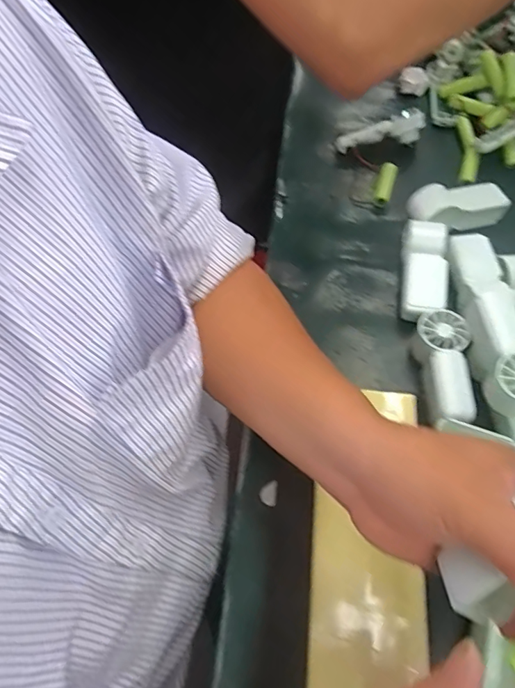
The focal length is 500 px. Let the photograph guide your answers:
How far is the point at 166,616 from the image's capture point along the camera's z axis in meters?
0.351

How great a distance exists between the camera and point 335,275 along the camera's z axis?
0.460 m

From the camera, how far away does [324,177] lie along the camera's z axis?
52.2cm

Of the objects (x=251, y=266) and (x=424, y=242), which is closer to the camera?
(x=251, y=266)

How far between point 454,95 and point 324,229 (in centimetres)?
22.9

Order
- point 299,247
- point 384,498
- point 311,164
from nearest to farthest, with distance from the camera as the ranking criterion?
1. point 384,498
2. point 299,247
3. point 311,164

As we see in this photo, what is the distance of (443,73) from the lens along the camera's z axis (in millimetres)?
566

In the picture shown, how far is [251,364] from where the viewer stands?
308mm

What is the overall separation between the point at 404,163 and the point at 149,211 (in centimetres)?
36.2

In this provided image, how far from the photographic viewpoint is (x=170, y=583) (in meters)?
0.351

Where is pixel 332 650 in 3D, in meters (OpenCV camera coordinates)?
(0.048, 0.192, 0.319)

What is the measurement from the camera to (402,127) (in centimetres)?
51.8

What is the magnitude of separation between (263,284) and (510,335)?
18.6 cm

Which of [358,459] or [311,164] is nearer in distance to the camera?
[358,459]

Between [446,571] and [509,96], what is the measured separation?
1.583 feet

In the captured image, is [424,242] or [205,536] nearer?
[205,536]

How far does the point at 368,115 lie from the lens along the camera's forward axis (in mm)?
560

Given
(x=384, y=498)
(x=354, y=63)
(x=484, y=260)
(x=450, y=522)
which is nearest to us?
(x=450, y=522)

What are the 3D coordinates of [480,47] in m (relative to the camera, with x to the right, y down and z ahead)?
(0.250, -0.332, 0.542)

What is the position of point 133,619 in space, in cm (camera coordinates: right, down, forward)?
(-7.8, 17.3, 32.3)

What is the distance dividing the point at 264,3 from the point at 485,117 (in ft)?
0.929

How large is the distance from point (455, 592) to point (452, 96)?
0.515 meters

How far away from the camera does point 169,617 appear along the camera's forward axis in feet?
1.166
